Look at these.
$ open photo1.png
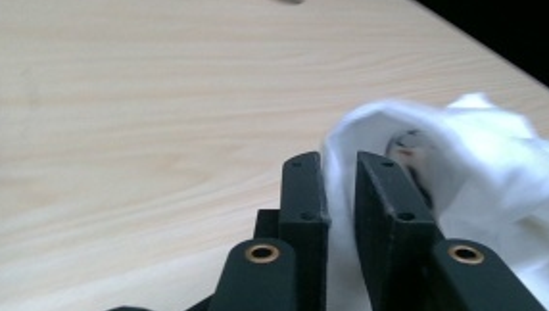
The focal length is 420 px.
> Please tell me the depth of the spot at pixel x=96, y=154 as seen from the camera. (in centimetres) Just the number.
23.5
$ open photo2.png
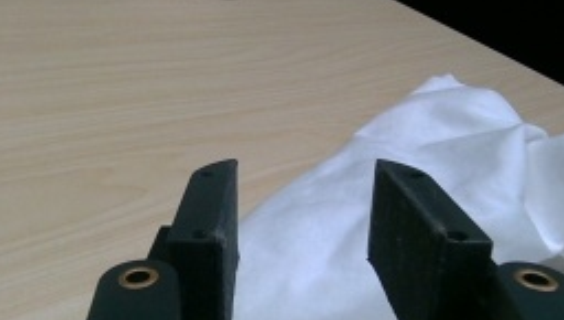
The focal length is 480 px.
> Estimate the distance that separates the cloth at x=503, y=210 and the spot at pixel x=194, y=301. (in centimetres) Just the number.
17.5
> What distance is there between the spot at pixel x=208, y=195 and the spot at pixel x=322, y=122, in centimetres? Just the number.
24.6
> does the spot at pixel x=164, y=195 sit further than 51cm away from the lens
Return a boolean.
False
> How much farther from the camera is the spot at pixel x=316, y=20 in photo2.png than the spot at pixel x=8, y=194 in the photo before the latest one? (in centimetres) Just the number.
30.1
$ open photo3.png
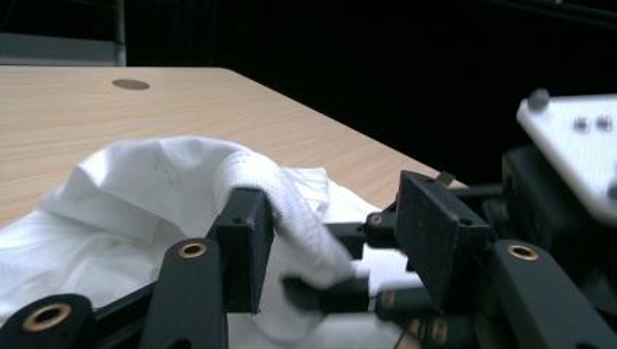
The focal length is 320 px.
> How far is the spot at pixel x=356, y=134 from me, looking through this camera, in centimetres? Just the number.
53.6
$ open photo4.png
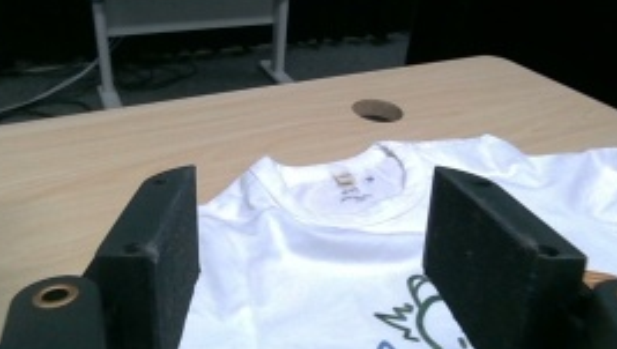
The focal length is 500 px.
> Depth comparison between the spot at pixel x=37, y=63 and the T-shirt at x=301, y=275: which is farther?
spot at pixel x=37, y=63
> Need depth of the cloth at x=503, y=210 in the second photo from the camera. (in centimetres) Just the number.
21.0
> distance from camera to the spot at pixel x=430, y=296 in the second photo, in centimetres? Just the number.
7.5
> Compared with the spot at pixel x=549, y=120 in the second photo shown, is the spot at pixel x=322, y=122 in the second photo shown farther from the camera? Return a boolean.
False
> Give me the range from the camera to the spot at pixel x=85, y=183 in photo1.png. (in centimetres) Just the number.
21.8
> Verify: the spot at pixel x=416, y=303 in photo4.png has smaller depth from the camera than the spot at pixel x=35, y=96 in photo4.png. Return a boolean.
True
